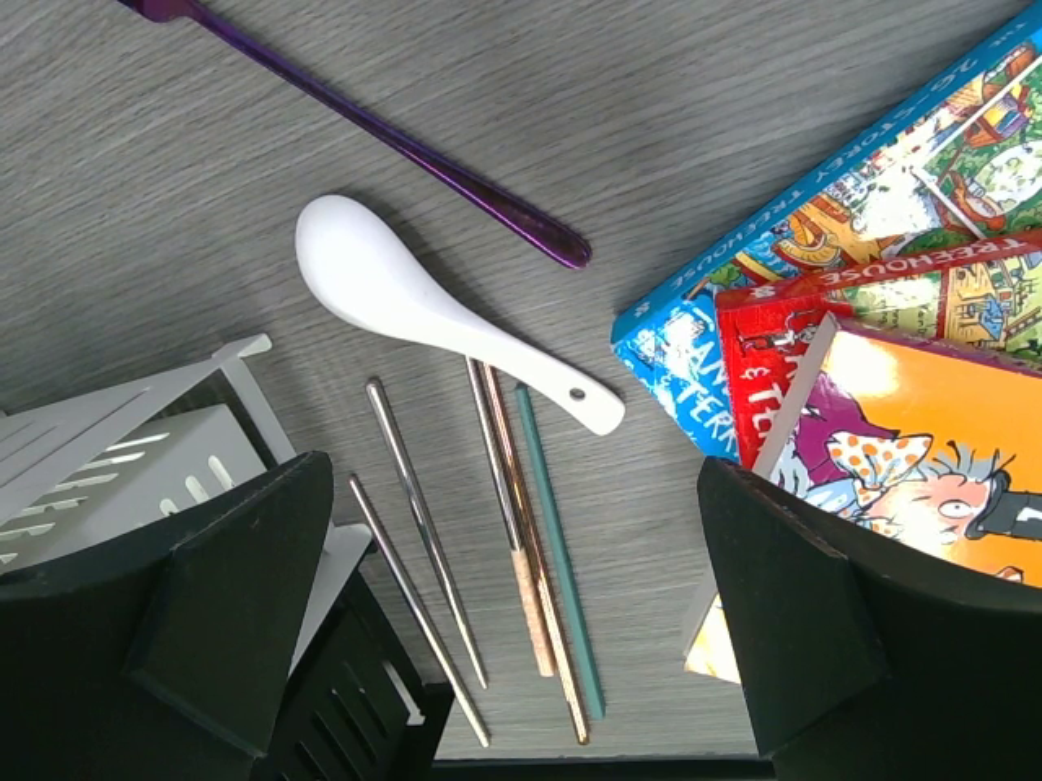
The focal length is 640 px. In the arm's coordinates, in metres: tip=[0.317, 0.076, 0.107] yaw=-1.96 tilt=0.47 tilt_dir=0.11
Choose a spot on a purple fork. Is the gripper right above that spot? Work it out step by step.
Purple fork: pixel (551, 236)
Spot straight below the gripper: (577, 327)
Offset right in the picture ~ -0.009 m
Offset up in the picture ~ 0.033 m
Picture right, in the arm's axes = (cos(yaw), sin(yaw)) = (cos(-1.96), sin(-1.96)) = (-0.379, -0.925)
Picture up, in the arm's axes = (-sin(yaw), cos(yaw)) = (0.925, -0.379)
Move = offset right * picture right + offset up * picture up = -0.009 * (-0.379, -0.925) + 0.033 * (0.925, -0.379) = (0.034, -0.004) m
Goal = tip + move = (0.317, 0.076) + (0.034, -0.004) = (0.351, 0.072) m
Distance to move = sqrt(0.034**2 + (-0.004)**2) = 0.034 m
Lined up (within 0.02 m)? 0.034 >= 0.02, so no
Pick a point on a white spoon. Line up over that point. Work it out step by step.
White spoon: pixel (360, 269)
Spot straight below the gripper: (577, 327)
Offset right in the picture ~ -0.071 m
Offset up in the picture ~ 0.021 m
Picture right, in the arm's axes = (cos(yaw), sin(yaw)) = (cos(-1.96), sin(-1.96)) = (-0.379, -0.925)
Picture up, in the arm's axes = (-sin(yaw), cos(yaw)) = (0.925, -0.379)
Move = offset right * picture right + offset up * picture up = -0.071 * (-0.379, -0.925) + 0.021 * (0.925, -0.379) = (0.046, 0.058) m
Goal = tip + move = (0.317, 0.076) + (0.046, 0.058) = (0.363, 0.134) m
Distance to move = sqrt(0.046**2 + 0.058**2) = 0.074 m
Already lined up (within 0.02 m)? 0.074 >= 0.02, so no
